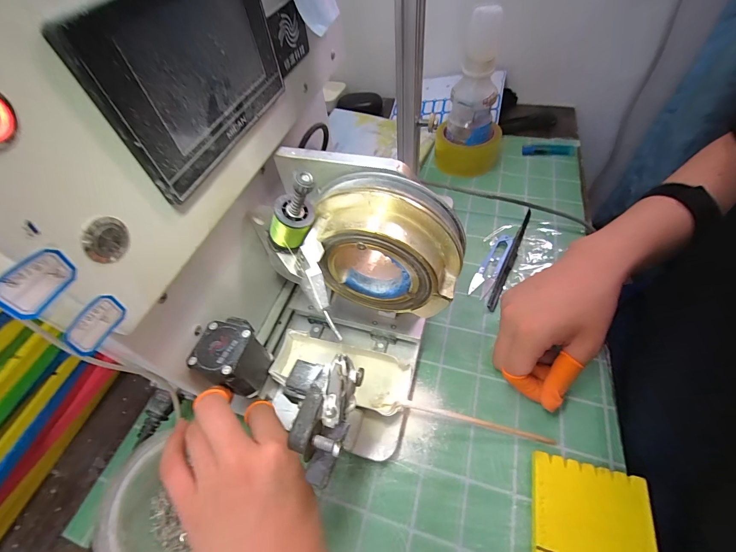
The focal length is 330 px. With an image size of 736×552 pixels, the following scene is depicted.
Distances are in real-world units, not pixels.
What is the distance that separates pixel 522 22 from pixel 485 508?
716 mm

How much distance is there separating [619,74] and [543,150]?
200mm

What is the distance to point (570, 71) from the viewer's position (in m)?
0.59

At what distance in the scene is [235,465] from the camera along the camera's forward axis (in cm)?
21.6

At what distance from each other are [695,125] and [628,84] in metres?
0.14

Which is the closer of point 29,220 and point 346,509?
point 29,220

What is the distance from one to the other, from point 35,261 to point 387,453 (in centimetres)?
26.7

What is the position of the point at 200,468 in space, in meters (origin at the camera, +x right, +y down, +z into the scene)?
(-0.110, 0.127, 0.218)

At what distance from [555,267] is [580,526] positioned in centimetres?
21.3

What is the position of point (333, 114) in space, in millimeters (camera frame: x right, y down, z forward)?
(-66, -306, 626)

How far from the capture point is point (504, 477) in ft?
0.94

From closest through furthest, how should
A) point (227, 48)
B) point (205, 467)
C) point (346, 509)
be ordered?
point (227, 48)
point (205, 467)
point (346, 509)

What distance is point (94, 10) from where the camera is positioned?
0.13 meters

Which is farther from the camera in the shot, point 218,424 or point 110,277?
point 218,424

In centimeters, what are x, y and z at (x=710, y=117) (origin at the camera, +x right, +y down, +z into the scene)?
(48.3, -22.3, 46.6)

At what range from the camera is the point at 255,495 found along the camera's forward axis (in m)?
0.21

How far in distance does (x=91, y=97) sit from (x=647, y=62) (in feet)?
2.45

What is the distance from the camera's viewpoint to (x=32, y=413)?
0.29 m

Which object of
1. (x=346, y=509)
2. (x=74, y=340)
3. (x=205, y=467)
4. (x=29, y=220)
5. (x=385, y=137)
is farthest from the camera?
(x=385, y=137)

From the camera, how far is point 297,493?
0.22m

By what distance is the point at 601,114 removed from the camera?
0.62m

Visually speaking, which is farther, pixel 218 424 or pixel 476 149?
pixel 476 149

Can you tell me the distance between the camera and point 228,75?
0.20 meters
